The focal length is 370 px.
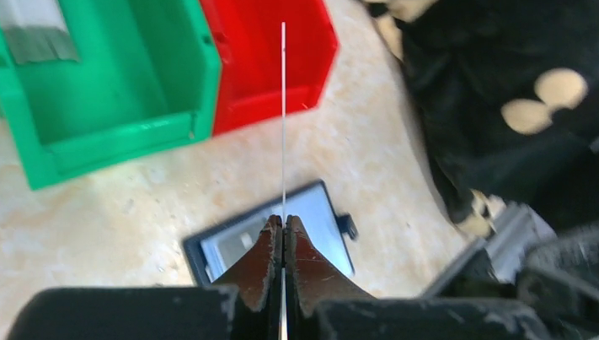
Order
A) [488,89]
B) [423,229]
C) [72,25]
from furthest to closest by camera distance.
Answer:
[423,229]
[488,89]
[72,25]

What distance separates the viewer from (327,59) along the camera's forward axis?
0.318 metres

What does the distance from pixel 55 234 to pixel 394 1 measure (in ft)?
1.459

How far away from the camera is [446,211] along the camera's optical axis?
20.66 inches

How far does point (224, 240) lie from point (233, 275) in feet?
0.694

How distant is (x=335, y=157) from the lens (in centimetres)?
40.2

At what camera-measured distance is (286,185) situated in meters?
0.352

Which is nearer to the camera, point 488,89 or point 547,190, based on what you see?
point 547,190

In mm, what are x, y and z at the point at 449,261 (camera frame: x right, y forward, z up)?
(208, 511, -127)

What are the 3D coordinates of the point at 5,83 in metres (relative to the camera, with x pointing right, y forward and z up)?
(-0.135, 0.160, 0.040)

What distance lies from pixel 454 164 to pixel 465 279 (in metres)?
0.163

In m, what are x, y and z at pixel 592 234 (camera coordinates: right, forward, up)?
(0.131, 0.166, -0.029)

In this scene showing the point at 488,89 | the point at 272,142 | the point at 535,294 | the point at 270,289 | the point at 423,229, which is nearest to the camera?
the point at 270,289

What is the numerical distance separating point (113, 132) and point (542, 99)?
446 millimetres

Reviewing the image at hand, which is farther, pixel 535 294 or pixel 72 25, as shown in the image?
pixel 535 294

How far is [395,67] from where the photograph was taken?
50.5 centimetres

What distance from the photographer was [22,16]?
189 millimetres

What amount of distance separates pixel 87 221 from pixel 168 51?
0.132 meters

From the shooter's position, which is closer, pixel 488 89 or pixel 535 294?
pixel 535 294

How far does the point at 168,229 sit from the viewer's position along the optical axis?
0.273 metres

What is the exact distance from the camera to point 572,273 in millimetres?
178

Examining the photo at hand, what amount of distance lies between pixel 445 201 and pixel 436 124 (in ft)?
0.379

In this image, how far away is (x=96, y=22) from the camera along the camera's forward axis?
264 mm
